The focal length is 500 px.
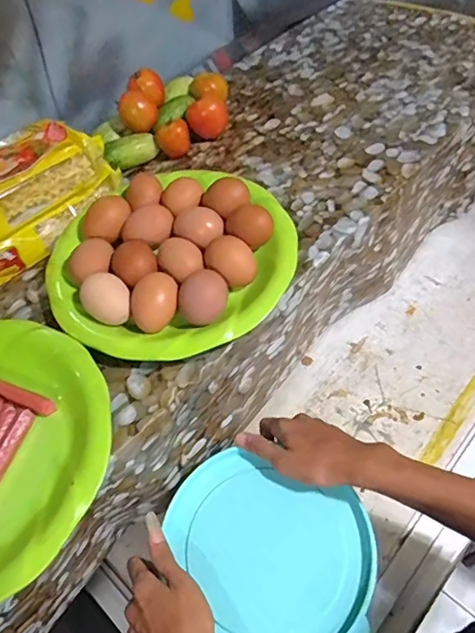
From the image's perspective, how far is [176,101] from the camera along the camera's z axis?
62.6 centimetres

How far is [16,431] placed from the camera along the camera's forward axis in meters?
0.397

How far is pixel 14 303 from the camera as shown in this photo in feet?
1.646

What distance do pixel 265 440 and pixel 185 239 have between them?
21.0cm

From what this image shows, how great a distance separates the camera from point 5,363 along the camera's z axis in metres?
0.447

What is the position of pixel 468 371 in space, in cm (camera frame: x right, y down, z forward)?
(30.1, 7.2, 64.9)

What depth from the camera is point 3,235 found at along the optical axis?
484 mm

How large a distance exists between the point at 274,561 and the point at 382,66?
25.29 inches

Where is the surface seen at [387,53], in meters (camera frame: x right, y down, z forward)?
(0.215, -0.376, 0.711)

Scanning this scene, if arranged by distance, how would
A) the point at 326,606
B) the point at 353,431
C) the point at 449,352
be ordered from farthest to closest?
1. the point at 449,352
2. the point at 353,431
3. the point at 326,606

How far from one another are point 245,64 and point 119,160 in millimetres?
287

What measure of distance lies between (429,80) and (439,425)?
45.2 cm

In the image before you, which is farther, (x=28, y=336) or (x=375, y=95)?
(x=375, y=95)

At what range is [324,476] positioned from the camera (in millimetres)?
446

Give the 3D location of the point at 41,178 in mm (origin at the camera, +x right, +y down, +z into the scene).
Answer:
(-199, -140, 506)

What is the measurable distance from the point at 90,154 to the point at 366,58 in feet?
1.437

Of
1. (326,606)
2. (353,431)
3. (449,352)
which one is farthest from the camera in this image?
(449,352)

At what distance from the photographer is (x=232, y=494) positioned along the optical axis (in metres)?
0.482

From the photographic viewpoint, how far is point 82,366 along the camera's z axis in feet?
1.370

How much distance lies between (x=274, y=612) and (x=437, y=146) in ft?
1.703

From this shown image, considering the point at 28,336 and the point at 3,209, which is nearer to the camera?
the point at 28,336

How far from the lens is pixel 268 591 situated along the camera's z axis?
1.417ft

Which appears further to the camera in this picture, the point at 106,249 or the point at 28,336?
the point at 106,249
